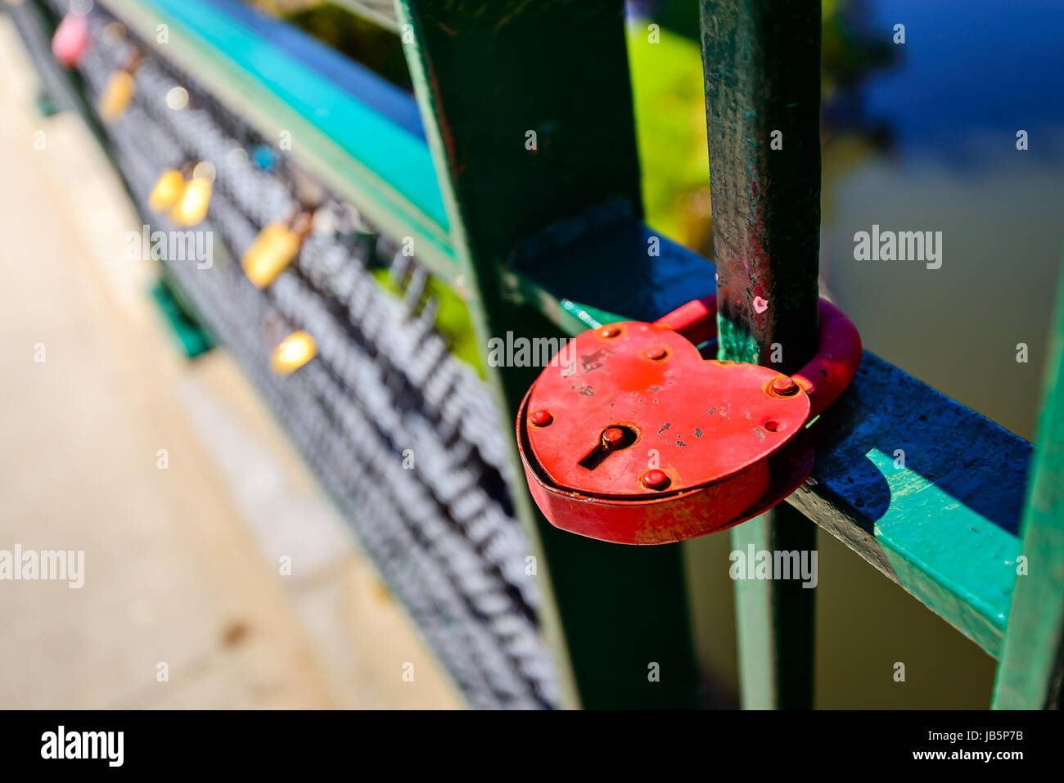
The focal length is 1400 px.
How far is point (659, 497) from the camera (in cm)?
31.7
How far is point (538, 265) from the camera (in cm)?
43.8
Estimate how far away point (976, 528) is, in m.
0.321
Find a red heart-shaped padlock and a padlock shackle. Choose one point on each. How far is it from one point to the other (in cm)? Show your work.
Red heart-shaped padlock: at (670, 428), depth ~ 33.0 cm
Padlock shackle: at (809, 375), depth ~ 33.8 cm
Gap across the image ~ 3.6 cm
Depth gap = 33.8 - 33.0 = 0.8 cm
Total distance = sqrt(gap across the image**2 + depth gap**2) = sqrt(3.6**2 + 0.8**2) = 3.7 cm
